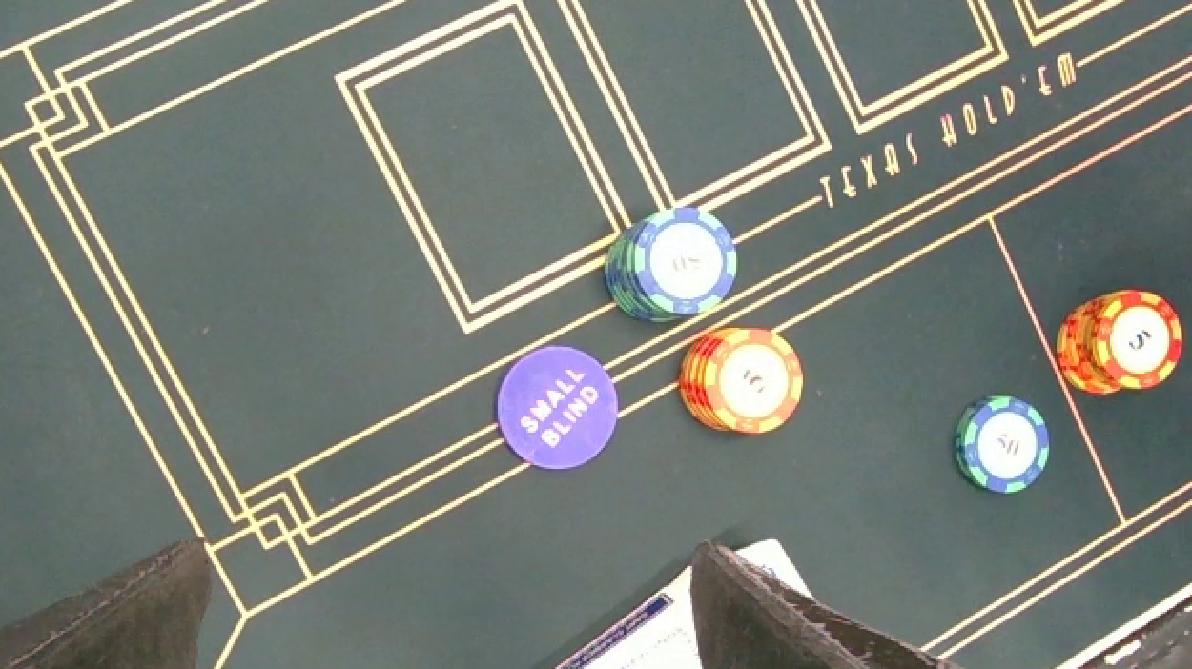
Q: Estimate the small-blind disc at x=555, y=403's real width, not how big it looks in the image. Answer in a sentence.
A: It measures about 48 mm.
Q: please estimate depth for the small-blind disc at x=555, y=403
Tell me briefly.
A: Roughly 316 mm from the viewpoint.
